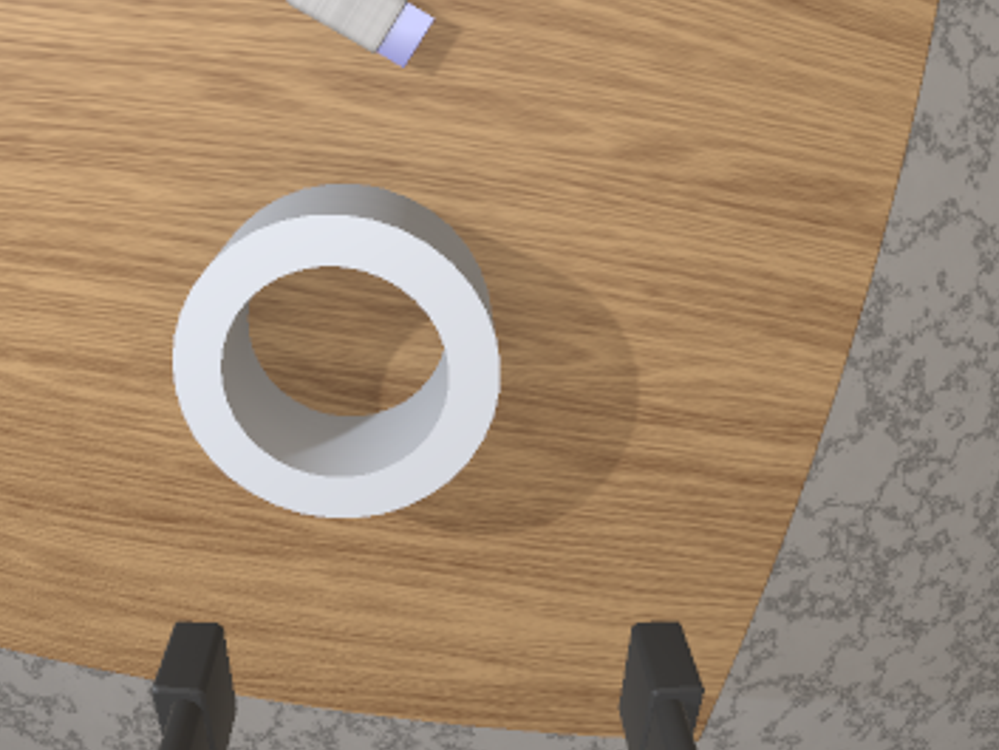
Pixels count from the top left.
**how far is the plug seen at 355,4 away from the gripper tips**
~235mm

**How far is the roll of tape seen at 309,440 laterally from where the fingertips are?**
43mm left

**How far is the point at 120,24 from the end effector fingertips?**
~268mm

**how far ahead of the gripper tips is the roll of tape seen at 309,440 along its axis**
~204mm

